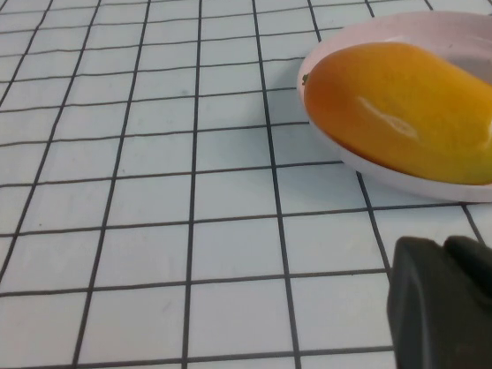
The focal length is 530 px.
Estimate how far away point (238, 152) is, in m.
0.322
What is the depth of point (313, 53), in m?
0.360
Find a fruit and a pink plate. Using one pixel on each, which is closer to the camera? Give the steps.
Fruit: pixel (397, 104), depth ≈ 27.2 cm
Pink plate: pixel (465, 38), depth ≈ 37.6 cm
Compare the depths: 27.2 < 37.6
Closer to the camera: fruit
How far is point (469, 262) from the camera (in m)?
0.098
